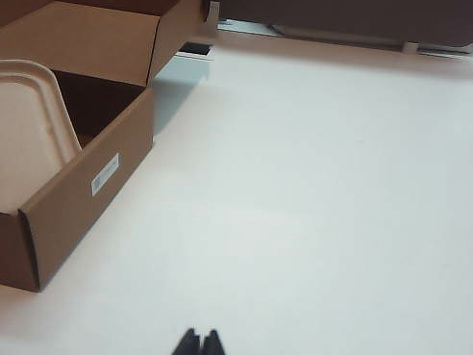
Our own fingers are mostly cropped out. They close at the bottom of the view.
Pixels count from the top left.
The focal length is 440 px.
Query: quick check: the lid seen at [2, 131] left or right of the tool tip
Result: left
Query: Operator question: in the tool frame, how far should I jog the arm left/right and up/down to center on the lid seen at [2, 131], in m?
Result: left by 0.182 meters and down by 0.065 meters
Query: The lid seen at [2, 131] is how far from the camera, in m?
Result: approx. 0.338 meters
